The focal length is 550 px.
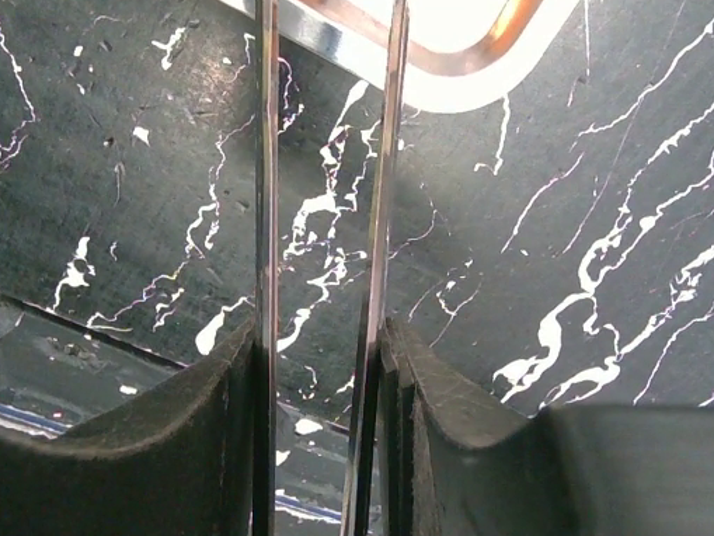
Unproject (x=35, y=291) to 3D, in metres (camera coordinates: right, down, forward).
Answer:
(-0.140, 0.010, 0.238)

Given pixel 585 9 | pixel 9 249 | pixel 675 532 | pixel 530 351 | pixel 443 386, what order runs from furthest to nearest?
pixel 530 351
pixel 9 249
pixel 585 9
pixel 443 386
pixel 675 532

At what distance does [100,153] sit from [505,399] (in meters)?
0.232

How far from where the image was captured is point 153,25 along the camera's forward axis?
0.616 ft

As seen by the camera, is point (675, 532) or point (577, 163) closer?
point (675, 532)

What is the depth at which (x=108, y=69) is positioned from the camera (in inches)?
7.62

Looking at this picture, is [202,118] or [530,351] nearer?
[202,118]

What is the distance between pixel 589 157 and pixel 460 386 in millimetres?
171

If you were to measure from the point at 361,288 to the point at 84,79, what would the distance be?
0.454 feet

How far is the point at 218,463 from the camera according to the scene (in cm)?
9.6

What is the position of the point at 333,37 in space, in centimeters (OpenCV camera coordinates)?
(-0.8, -7.9, 18.8)

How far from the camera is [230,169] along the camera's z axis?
0.218 metres

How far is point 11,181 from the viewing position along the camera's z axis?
0.693 feet

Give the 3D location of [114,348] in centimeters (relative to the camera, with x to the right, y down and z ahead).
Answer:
(-11.5, 3.8, 26.0)

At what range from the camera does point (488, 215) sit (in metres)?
0.240

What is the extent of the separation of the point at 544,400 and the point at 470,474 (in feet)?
0.878

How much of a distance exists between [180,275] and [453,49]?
145 millimetres

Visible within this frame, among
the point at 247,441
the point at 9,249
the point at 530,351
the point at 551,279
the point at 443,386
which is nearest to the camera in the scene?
the point at 443,386

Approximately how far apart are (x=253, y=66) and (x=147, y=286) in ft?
0.351

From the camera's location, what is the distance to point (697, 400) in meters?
0.318

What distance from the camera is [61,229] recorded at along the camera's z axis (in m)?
0.224

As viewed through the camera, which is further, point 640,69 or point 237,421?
point 640,69

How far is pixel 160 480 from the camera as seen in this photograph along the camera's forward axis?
0.217 ft
